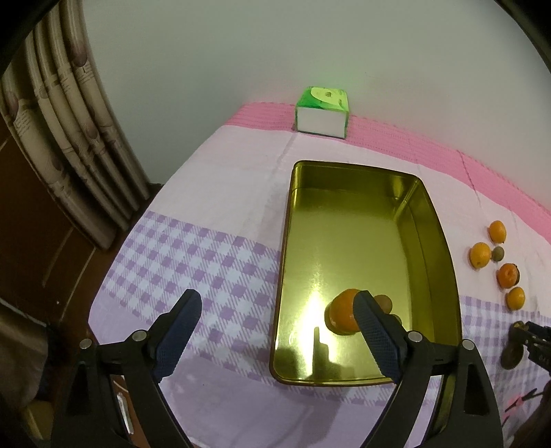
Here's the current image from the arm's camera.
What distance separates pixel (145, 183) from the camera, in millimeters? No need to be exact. 929 millimeters.
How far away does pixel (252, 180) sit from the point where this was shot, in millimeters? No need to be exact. 299 millimeters.
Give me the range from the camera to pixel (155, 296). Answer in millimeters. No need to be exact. 207 millimeters.
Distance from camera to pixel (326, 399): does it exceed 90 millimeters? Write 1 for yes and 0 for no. 1
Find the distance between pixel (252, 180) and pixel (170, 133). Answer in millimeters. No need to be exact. 573 millimeters.
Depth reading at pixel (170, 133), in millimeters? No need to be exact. 645 millimeters.
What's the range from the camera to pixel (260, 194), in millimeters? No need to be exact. 281 millimeters.
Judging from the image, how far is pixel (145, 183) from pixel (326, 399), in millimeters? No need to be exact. 1147 millimeters.
